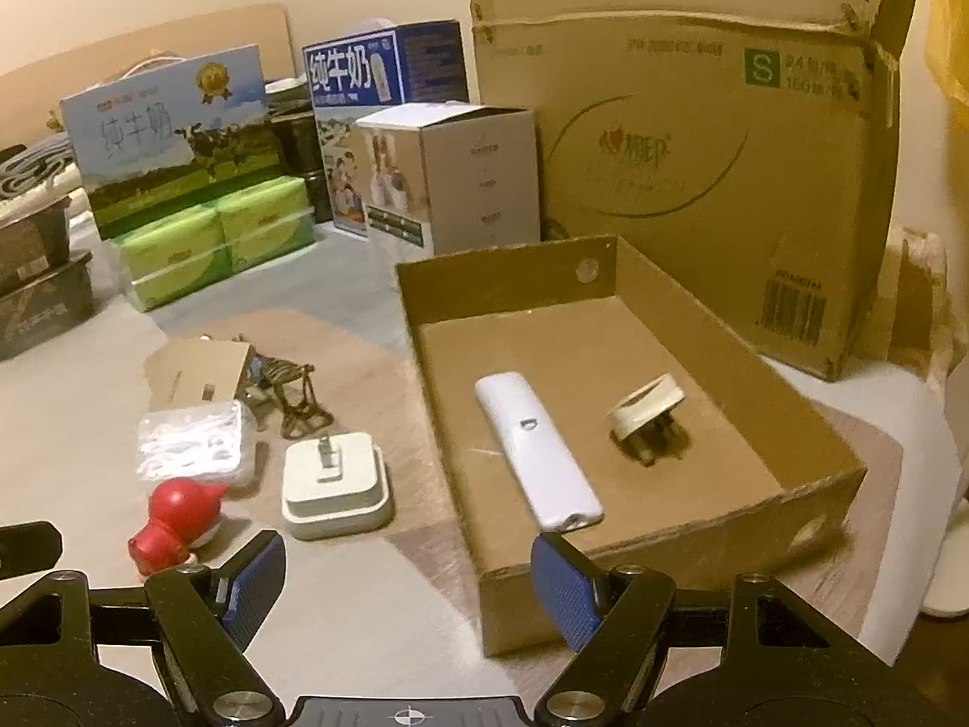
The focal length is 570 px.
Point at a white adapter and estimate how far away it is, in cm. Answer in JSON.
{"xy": [335, 478], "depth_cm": 32.3}
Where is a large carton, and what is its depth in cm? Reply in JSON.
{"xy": [703, 46], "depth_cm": 32.1}
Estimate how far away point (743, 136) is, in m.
0.34
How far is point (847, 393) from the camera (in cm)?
35.7
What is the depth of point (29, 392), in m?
0.53
